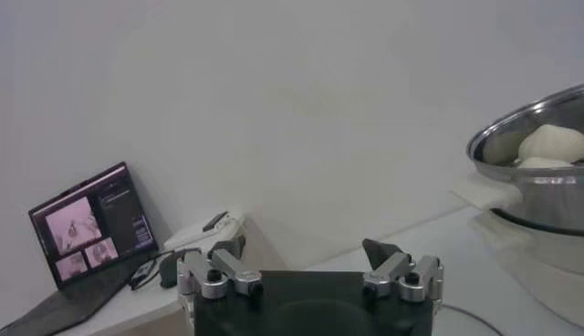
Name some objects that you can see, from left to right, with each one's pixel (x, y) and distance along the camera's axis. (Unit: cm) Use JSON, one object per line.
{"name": "black laptop", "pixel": [92, 236], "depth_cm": 82.0}
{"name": "white steamed bun", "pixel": [532, 162], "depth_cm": 39.3}
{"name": "white steamed bun", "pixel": [548, 141], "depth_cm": 41.3}
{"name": "metal steamer pot", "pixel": [553, 198], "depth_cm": 29.6}

